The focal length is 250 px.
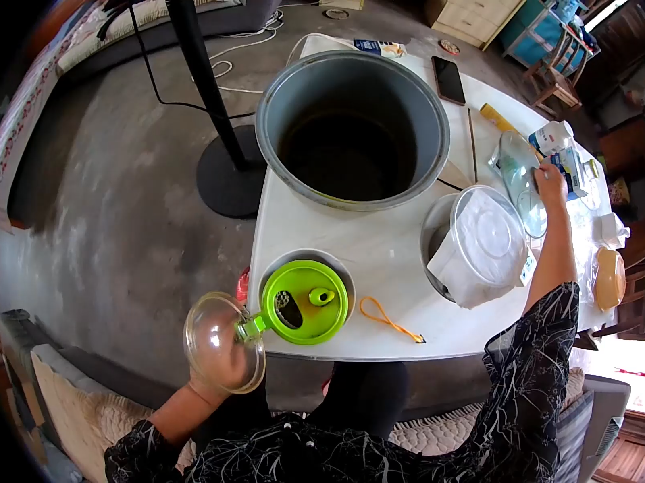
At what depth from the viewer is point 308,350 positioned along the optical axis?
36.8 cm

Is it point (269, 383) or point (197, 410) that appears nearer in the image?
point (197, 410)

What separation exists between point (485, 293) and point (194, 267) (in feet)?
2.812

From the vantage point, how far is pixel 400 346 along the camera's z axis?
37.3cm

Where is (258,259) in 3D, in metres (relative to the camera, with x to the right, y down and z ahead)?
(-0.100, 0.028, 0.380)

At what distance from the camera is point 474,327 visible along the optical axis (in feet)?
1.290

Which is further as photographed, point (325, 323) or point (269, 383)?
point (269, 383)

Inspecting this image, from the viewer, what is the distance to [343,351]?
373 millimetres

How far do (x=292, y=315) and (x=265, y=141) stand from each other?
0.197 m

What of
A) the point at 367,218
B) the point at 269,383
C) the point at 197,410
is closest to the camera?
the point at 197,410

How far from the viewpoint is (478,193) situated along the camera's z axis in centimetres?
29.3

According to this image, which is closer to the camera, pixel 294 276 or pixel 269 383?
pixel 294 276

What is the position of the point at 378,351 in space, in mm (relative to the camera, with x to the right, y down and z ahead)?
(88, 181, 372)

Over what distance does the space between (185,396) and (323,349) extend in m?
0.236

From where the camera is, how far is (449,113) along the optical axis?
458mm

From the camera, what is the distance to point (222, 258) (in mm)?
814

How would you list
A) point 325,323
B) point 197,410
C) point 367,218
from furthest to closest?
point 367,218 → point 197,410 → point 325,323

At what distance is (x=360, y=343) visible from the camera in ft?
1.217

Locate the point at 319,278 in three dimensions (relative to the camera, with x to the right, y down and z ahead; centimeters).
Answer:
(-0.3, 3.4, 22.3)

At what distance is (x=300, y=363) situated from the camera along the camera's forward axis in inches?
29.93

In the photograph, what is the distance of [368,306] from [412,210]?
0.594ft

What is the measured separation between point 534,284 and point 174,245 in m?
1.032

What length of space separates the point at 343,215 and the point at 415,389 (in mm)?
765
